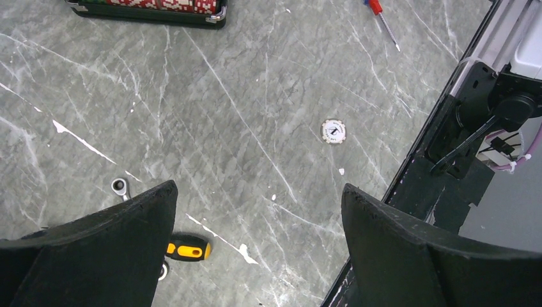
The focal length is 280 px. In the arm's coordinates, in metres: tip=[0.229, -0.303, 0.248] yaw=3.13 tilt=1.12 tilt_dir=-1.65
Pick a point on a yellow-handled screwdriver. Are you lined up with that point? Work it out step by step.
Yellow-handled screwdriver: pixel (186, 248)
Going straight down, the gripper lands at: (241, 206)
Error right in the image ≈ -0.064 m
Error up in the image ≈ -0.053 m
Image right, in the arm's axes = (cos(yaw), sin(yaw)) = (cos(3.13), sin(3.13)) = (-1.000, 0.012)
Image up, in the arm's axes = (-sin(yaw), cos(yaw)) = (-0.012, -1.000)
Move = error right * image right + error up * image up = -0.064 * (-1.000, 0.012) + (-0.053) * (-0.012, -1.000) = (0.065, 0.052) m
Goal = tip + move = (0.229, -0.303) + (0.065, 0.052) = (0.294, -0.251) m
Length of the move = sqrt(0.065^2 + 0.052^2) = 0.083 m
Lined up (within 0.02 m)? 0.083 >= 0.02, so no
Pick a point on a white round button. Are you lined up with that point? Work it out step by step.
White round button: pixel (334, 131)
Going straight down, the gripper lands at: (241, 206)
Error right in the image ≈ 0.132 m
Error up in the image ≈ 0.111 m
Image right, in the arm's axes = (cos(yaw), sin(yaw)) = (cos(3.13), sin(3.13)) = (-1.000, 0.012)
Image up, in the arm's axes = (-sin(yaw), cos(yaw)) = (-0.012, -1.000)
Move = error right * image right + error up * image up = 0.132 * (-1.000, 0.012) + 0.111 * (-0.012, -1.000) = (-0.133, -0.109) m
Goal = tip + move = (0.229, -0.303) + (-0.133, -0.109) = (0.096, -0.412) m
Length of the move = sqrt((-0.133)^2 + (-0.109)^2) = 0.172 m
Lined up (within 0.02 m)? 0.172 >= 0.02, so no
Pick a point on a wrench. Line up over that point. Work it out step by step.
Wrench: pixel (120, 188)
Going straight down, the gripper lands at: (241, 206)
Error right in the image ≈ -0.158 m
Error up in the image ≈ 0.018 m
Image right, in the arm's axes = (cos(yaw), sin(yaw)) = (cos(3.13), sin(3.13)) = (-1.000, 0.012)
Image up, in the arm's axes = (-sin(yaw), cos(yaw)) = (-0.012, -1.000)
Move = error right * image right + error up * image up = -0.158 * (-1.000, 0.012) + 0.018 * (-0.012, -1.000) = (0.158, -0.020) m
Goal = tip + move = (0.229, -0.303) + (0.158, -0.020) = (0.387, -0.323) m
Length of the move = sqrt(0.158^2 + (-0.020)^2) = 0.159 m
Already lined up (within 0.02 m)? 0.159 >= 0.02, so no
